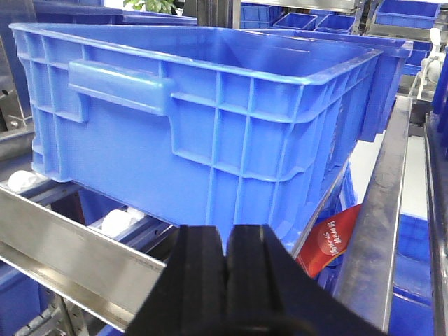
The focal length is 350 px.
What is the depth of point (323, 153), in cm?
34.9
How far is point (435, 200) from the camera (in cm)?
48.6
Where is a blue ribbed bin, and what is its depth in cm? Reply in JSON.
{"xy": [212, 132], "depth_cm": 26.5}
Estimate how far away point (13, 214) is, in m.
0.328
